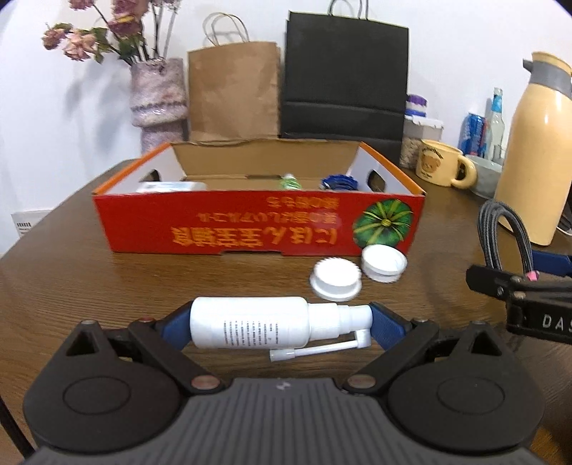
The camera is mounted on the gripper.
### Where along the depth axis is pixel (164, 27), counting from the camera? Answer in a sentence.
The depth is 447 mm.

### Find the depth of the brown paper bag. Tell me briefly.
Around 500 mm.

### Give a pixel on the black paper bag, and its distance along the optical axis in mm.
(345, 79), 445 mm

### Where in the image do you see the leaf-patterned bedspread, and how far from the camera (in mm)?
This image doesn't seem to have a leaf-patterned bedspread in it.

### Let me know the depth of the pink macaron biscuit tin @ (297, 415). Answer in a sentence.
No pink macaron biscuit tin in view, so I can't say.

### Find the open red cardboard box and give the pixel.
(232, 227)

